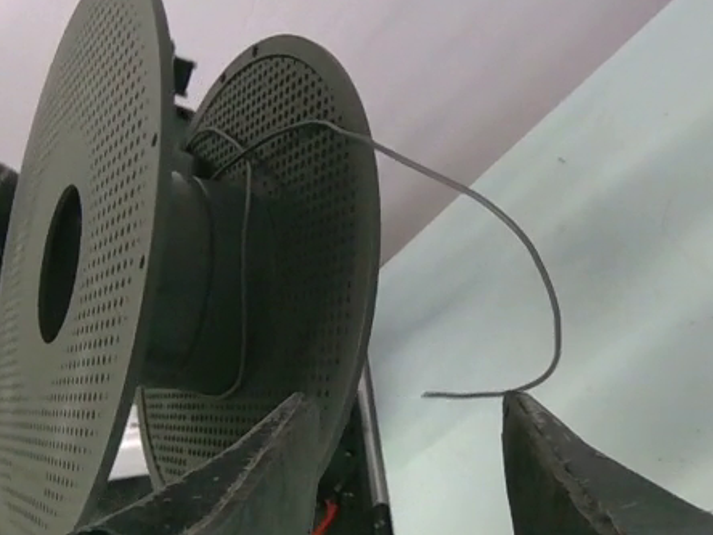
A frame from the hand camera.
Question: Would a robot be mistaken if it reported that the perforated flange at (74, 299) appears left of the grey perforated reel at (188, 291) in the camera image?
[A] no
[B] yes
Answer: [A] no

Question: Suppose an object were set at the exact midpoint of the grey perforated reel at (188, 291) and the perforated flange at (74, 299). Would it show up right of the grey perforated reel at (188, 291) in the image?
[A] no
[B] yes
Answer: [A] no

